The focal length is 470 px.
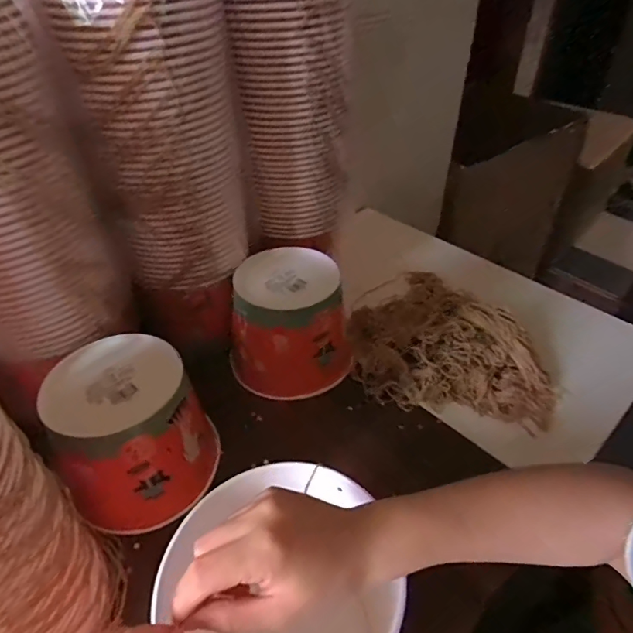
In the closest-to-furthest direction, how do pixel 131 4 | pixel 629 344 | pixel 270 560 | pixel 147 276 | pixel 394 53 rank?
pixel 270 560, pixel 131 4, pixel 147 276, pixel 629 344, pixel 394 53

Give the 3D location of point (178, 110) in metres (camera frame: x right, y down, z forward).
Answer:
(-0.128, -0.192, 0.438)

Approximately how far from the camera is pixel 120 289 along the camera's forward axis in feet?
1.727

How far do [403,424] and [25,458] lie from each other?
1.309 feet

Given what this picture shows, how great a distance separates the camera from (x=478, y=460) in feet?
1.791

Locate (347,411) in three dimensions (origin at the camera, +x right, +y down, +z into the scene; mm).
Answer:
(39, 118, 589)

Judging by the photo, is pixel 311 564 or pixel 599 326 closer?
pixel 311 564

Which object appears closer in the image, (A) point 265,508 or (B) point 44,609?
(A) point 265,508

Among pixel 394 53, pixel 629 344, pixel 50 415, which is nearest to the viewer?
pixel 50 415

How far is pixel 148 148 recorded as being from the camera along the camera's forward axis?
1.485 ft

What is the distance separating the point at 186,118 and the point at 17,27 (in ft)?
0.475

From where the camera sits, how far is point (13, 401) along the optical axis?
1.505ft

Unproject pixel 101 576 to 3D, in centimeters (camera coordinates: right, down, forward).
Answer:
(-18.9, 22.9, 41.4)

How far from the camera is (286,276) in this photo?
58.3 cm

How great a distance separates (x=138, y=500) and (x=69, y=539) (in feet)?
0.281

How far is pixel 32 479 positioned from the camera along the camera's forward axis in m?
0.332

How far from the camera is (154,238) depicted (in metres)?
0.517

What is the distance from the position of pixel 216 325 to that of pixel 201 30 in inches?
12.40

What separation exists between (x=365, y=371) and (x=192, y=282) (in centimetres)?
24.4

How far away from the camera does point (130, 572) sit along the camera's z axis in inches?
17.93

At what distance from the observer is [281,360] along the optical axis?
576 millimetres

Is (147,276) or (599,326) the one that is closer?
(147,276)

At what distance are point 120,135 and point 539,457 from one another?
0.565m
